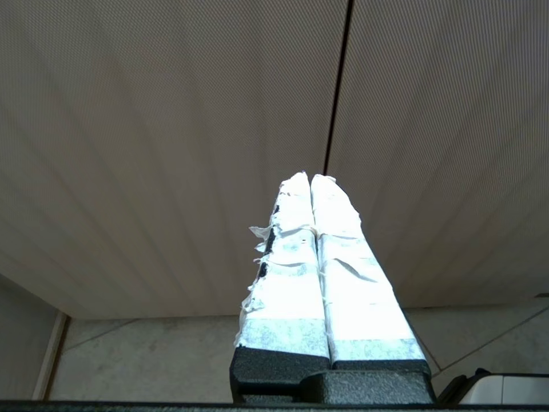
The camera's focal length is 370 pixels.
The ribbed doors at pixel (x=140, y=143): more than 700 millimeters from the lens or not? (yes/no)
no
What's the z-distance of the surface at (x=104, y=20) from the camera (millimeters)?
approx. 204 millimeters
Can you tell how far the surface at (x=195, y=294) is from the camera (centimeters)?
approx. 57.4 centimeters
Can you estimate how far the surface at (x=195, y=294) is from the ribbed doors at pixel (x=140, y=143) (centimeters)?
approx. 34.3 centimeters
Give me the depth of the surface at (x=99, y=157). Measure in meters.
approx. 0.299 meters
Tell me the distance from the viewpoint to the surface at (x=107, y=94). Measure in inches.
approx. 9.7 inches
